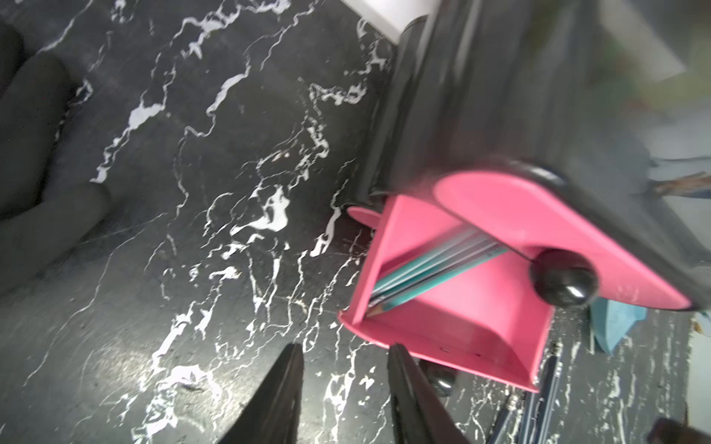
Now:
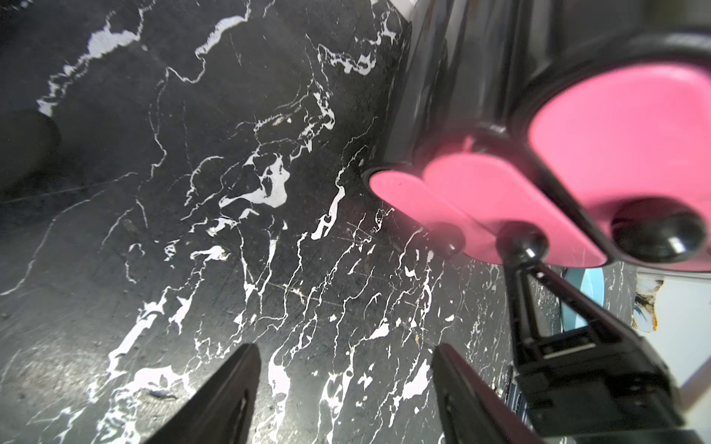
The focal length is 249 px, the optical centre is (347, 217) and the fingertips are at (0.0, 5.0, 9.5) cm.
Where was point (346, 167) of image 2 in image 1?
[341, 189]
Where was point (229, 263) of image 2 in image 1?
[241, 280]
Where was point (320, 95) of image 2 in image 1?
[314, 128]
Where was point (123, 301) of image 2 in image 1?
[161, 314]
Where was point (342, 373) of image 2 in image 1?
[344, 374]
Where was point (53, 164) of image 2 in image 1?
[110, 213]
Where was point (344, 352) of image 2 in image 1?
[345, 356]
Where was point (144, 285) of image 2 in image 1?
[175, 301]
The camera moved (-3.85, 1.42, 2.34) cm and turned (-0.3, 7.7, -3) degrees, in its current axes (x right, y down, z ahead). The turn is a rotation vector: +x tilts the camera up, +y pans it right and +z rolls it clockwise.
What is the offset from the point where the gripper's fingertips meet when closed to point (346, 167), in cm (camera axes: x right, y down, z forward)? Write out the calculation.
Match in image 1: (341, 189)
Lens distortion: small
Corrected for the turn = (341, 189) rotated by (0.3, -7.7, 3) degrees = (309, 186)
Shift in x = 309 - 346 = -37 px
Pixels from centre = 309 - 347 = -38 px
Depth = (focal length * move right - pixels from centre * move ahead) / shift = (249 * (-3.85) - (-38) * 2.34) / (-37) = (-958.65 - (-88.92)) / (-37) = -869.73 / (-37) = 23.5 cm
Right of the camera ~ -0.1 cm
Down from the camera ~ -4.4 cm
Offset = (right, down, depth) - fingertips = (-0.1, -4.4, 23.5) - (0.0, 5.0, 9.5) = (-0.1, -9.4, 14.0) cm
Between the fingers? no
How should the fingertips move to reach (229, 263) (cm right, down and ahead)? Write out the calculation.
Match in image 1: (241, 280)
Lens distortion: small
Corrected for the turn = (241, 280) rotated by (0.3, -7.7, 3) degrees = (196, 276)
Shift in x = 196 - 229 = -33 px
Pixels from centre = 196 - 347 = -151 px
Depth = (focal length * move right - pixels from centre * move ahead) / shift = (249 * (-3.85) - (-151) * 2.34) / (-33) = (-958.65 - (-353.34)) / (-33) = -605.31 / (-33) = 18.3 cm
Right of the camera ~ -8.7 cm
Down from the camera ~ 3.2 cm
Offset = (right, down, depth) - fingertips = (-8.7, 3.2, 18.3) - (0.0, 5.0, 9.5) = (-8.7, -1.8, 8.8) cm
Between the fingers? no
